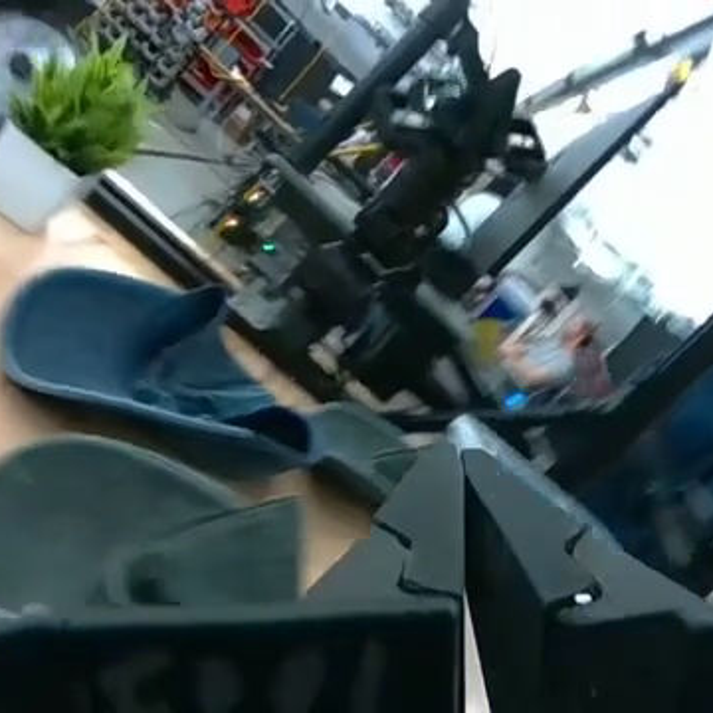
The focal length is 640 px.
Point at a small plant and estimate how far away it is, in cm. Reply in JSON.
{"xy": [82, 109], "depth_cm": 51.7}
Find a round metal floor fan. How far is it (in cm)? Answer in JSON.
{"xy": [8, 42], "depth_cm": 280.0}
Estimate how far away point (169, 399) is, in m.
0.51
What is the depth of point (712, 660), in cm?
3.7
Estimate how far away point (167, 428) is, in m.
0.42
